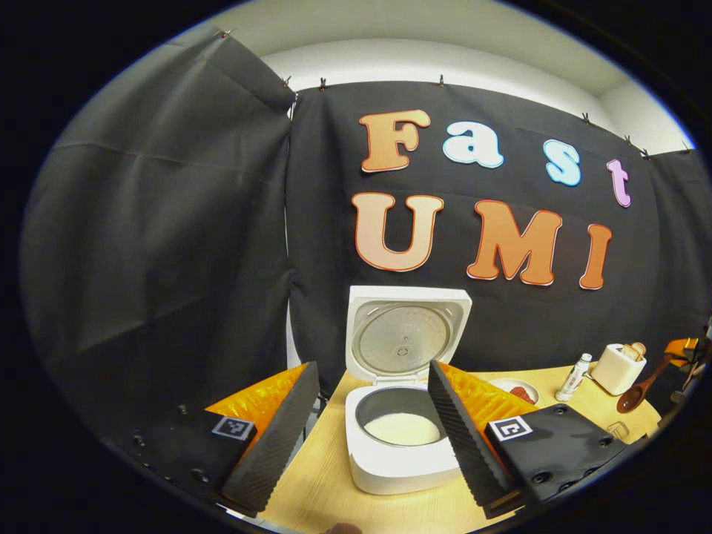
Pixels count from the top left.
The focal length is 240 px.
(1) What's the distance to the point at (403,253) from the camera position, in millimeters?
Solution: 824mm
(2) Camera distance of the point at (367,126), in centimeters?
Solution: 79.0cm
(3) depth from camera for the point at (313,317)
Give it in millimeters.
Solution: 989mm
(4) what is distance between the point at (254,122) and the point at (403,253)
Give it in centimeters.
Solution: 77.7cm
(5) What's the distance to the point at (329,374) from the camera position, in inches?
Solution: 41.2in
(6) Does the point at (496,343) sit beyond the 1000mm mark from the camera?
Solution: no
